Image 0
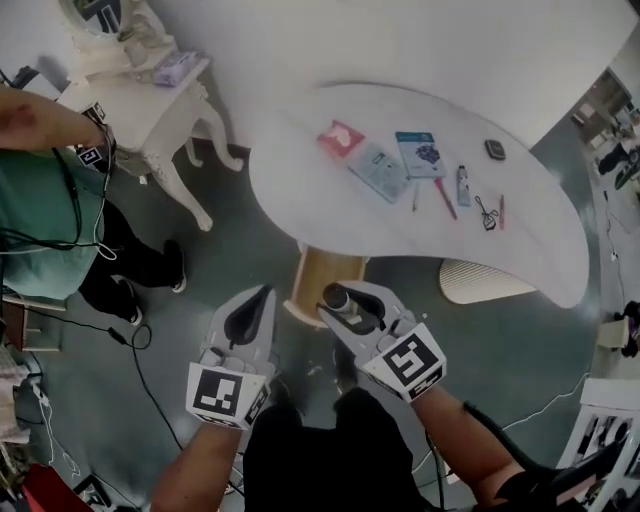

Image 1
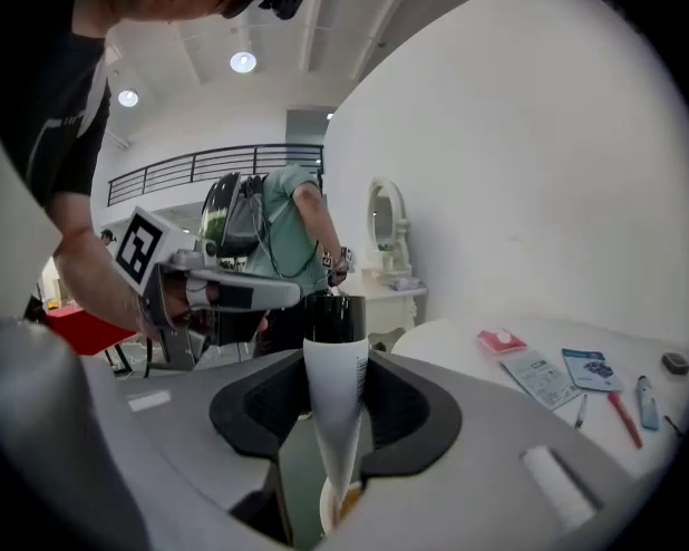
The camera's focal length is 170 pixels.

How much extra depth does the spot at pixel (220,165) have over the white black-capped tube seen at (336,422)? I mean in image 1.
2717 mm
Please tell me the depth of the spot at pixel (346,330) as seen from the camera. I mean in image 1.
79 mm
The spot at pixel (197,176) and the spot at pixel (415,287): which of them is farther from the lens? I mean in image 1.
the spot at pixel (197,176)
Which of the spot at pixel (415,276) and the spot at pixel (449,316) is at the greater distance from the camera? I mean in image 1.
the spot at pixel (415,276)
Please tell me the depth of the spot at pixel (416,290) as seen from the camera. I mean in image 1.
897 mm
